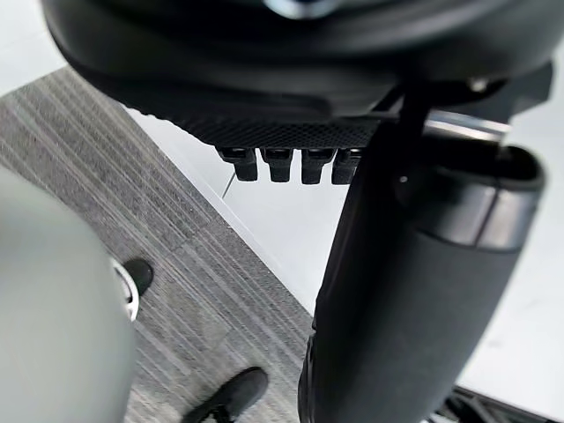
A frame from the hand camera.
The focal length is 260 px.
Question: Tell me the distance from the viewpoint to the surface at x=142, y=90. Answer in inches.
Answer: Depth: 1.9in.

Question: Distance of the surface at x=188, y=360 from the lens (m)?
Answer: Depth: 0.551m.

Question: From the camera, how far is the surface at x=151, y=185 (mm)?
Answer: The camera is 575mm from the surface at x=151, y=185.

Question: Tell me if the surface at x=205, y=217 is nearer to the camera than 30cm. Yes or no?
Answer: No

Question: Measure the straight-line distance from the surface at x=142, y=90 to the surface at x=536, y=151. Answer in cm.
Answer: Straight line: 15.7cm.

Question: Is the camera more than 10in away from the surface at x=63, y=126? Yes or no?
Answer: Yes

